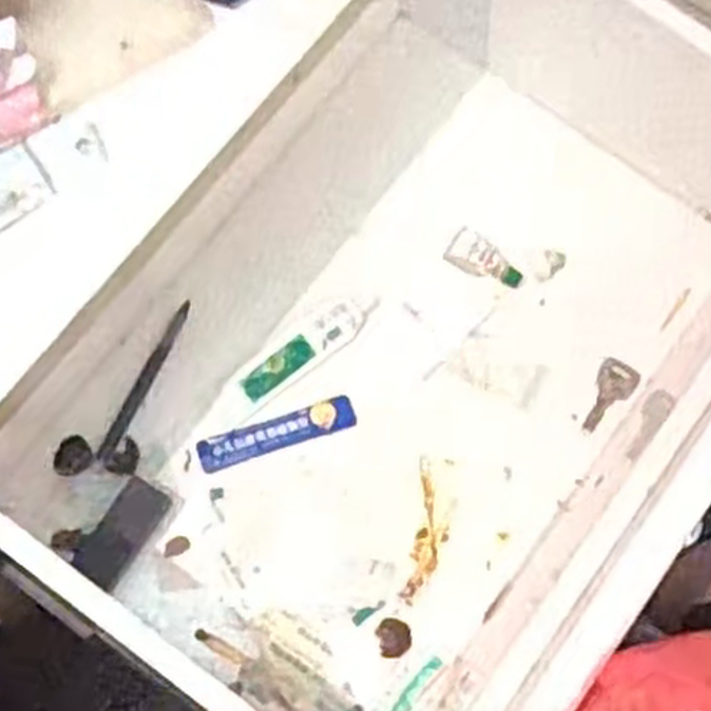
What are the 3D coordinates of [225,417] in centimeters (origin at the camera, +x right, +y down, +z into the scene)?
(-7.9, 3.8, 63.8)

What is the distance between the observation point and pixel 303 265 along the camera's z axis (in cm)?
67.5

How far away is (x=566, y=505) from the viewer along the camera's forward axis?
64.8 cm

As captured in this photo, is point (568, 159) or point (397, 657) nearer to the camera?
point (397, 657)

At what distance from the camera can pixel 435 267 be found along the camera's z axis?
679 mm

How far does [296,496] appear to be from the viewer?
63.2 centimetres

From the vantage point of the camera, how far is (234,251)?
2.200 ft

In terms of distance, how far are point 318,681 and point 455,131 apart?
35.8 centimetres

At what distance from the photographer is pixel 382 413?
64.9 centimetres

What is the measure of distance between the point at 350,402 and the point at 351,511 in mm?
67

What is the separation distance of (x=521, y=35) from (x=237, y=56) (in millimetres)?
239

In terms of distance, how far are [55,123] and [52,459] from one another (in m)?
0.220

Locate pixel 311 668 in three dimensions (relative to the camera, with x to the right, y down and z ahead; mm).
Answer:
(-25, 180, 598)

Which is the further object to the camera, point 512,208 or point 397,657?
point 512,208

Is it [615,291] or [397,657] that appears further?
[615,291]

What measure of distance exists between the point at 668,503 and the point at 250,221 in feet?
1.029

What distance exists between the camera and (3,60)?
0.477 meters

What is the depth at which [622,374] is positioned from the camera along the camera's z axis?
2.216 feet

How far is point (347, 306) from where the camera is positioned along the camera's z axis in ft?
2.172

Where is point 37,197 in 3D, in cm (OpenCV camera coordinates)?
(-14.3, -7.1, 47.6)

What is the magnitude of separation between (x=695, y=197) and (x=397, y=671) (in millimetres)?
361
